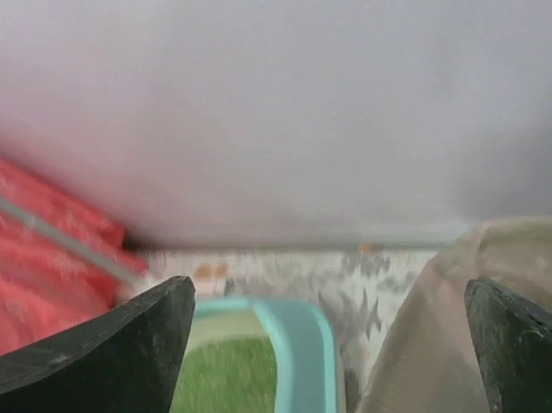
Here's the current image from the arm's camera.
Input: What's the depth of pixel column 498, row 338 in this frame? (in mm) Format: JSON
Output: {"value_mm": 116}
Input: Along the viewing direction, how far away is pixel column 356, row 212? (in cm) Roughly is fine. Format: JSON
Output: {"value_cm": 71}
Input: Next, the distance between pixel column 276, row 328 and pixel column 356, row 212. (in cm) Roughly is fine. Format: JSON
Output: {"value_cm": 24}
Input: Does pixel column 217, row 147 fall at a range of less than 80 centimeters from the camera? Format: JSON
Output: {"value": true}
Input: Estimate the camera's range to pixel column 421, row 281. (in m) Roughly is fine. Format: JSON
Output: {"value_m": 0.34}
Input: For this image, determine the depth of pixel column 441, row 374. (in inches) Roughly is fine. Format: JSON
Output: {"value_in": 13}
